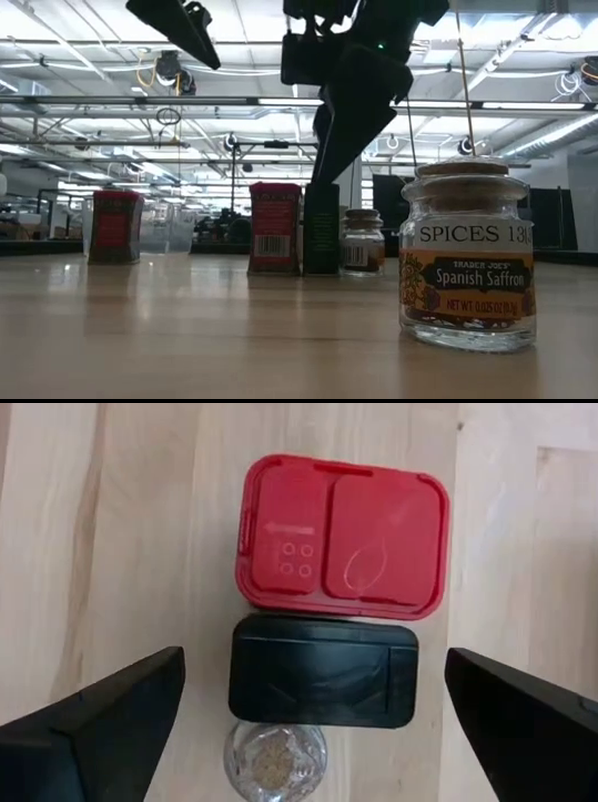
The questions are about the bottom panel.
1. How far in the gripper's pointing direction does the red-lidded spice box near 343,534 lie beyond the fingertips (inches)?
0.6in forward.
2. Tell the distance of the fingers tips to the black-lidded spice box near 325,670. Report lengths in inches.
The gap is 0.2in.
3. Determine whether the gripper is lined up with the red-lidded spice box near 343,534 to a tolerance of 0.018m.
no
